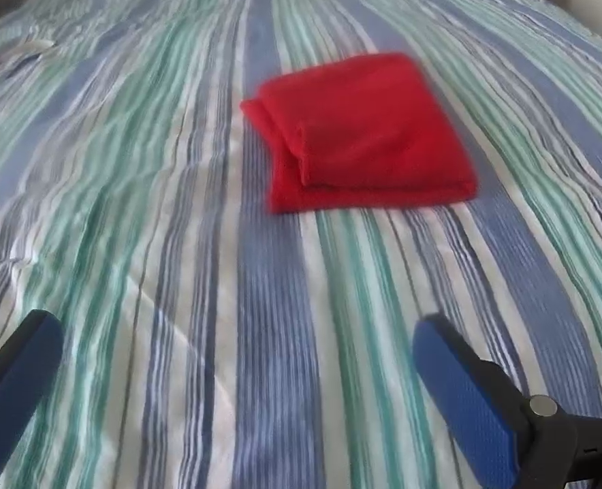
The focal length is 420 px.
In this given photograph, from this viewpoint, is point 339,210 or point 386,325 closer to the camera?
point 386,325

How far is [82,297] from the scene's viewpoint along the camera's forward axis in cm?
28.1

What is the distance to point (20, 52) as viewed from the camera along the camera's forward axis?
71.0cm

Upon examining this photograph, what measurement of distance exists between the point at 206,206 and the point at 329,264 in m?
0.121

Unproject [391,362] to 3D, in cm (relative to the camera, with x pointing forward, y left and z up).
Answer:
(25.7, -5.9, -7.6)

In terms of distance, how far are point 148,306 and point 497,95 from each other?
0.467 m

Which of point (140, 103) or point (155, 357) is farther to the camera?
point (140, 103)

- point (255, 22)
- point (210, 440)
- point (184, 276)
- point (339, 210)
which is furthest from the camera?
point (255, 22)

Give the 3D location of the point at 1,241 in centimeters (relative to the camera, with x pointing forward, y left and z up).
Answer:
(31.9, 27.9, -0.5)

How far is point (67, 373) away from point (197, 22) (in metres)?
0.694

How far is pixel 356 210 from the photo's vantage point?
0.346 m

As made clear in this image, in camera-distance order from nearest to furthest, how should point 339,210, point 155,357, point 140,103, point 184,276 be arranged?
point 155,357 < point 184,276 < point 339,210 < point 140,103

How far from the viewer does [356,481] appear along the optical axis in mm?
203

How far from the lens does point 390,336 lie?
270mm

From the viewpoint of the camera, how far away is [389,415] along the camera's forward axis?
0.233m

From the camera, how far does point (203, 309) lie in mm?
283

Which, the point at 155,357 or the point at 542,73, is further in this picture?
the point at 542,73

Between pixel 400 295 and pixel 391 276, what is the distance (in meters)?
0.017

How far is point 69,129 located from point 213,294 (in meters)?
0.324

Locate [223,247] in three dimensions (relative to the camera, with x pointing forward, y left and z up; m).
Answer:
(0.321, 0.060, -0.003)

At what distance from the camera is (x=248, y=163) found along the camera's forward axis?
393 mm

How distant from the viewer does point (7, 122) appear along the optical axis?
47.5 cm

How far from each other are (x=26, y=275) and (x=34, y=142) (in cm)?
23.3
